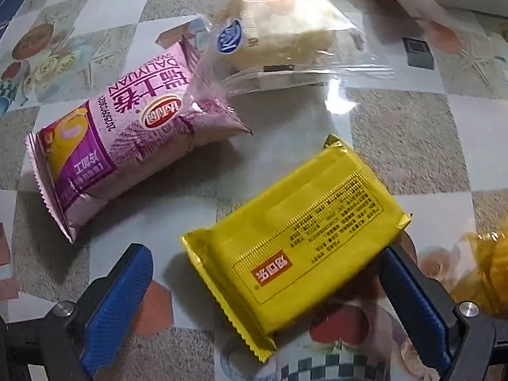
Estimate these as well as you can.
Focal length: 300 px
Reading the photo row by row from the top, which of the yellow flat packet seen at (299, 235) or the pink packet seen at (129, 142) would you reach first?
the pink packet
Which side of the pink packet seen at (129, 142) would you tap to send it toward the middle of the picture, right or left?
left
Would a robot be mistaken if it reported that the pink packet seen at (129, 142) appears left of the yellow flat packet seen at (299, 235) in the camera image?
no
